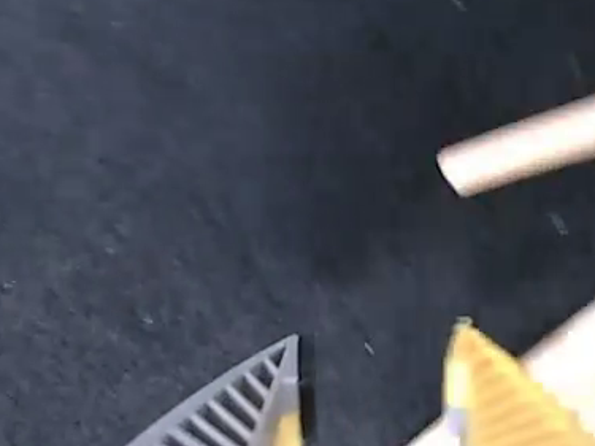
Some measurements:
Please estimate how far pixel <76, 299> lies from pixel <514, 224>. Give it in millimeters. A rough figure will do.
87

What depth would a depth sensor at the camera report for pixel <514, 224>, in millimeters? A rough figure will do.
128

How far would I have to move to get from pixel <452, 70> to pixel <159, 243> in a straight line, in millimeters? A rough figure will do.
64

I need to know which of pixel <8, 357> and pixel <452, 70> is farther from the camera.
pixel <8, 357>

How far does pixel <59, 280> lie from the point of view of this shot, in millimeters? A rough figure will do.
149

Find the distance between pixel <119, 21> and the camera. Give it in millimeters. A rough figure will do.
135

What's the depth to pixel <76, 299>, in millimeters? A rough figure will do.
149

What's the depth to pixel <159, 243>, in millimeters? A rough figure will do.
142

